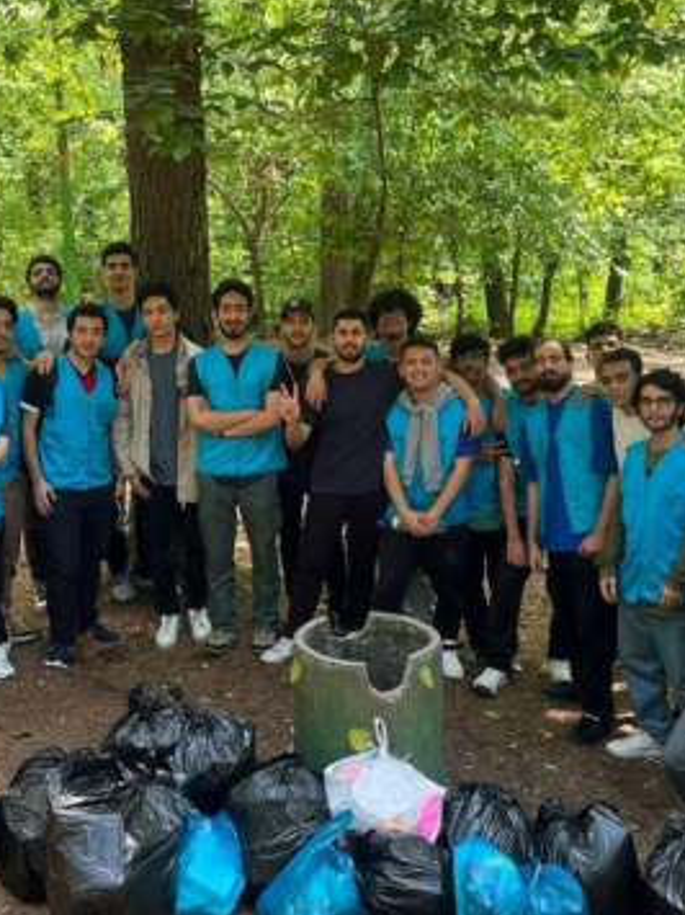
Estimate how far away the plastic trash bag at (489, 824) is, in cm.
423.8
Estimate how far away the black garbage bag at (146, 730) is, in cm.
468.8
